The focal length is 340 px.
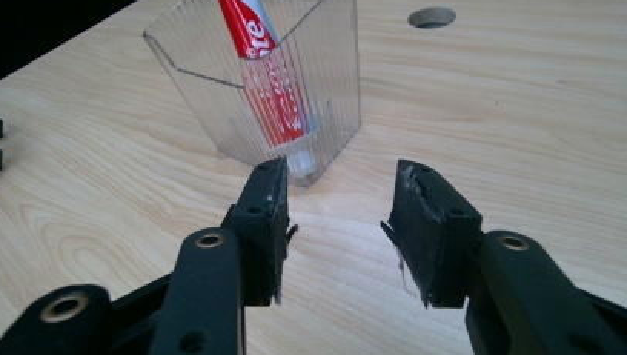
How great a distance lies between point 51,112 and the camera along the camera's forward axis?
15.44 inches

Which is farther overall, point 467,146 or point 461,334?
point 467,146

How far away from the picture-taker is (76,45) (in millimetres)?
525

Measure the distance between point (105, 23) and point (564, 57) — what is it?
25.91 inches

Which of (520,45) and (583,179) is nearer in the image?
(583,179)

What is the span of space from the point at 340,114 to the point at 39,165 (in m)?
0.305

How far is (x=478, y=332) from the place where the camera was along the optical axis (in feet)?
0.223

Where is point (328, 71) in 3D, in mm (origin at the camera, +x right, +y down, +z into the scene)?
(9, -63, 197)

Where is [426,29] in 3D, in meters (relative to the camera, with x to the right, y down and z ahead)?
(0.117, -0.153, 0.344)

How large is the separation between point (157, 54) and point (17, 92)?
0.385 meters

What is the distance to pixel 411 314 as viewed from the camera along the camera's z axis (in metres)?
0.169

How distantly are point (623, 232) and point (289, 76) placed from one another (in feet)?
0.632

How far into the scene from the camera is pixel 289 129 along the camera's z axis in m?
0.193

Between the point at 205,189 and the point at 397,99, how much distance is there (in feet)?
0.566

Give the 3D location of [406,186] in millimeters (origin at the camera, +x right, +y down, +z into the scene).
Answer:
(26, 3, 94)

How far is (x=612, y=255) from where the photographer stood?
16.8cm

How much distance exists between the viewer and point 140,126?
33.2 centimetres

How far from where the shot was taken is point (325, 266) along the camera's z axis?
0.195 metres

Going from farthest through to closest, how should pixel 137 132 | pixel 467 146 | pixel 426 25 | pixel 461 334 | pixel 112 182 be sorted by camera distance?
pixel 426 25, pixel 137 132, pixel 112 182, pixel 467 146, pixel 461 334

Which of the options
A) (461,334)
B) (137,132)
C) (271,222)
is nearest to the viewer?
(271,222)

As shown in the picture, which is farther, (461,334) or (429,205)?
(461,334)

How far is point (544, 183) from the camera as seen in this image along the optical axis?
201 millimetres

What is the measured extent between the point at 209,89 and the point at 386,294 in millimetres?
157
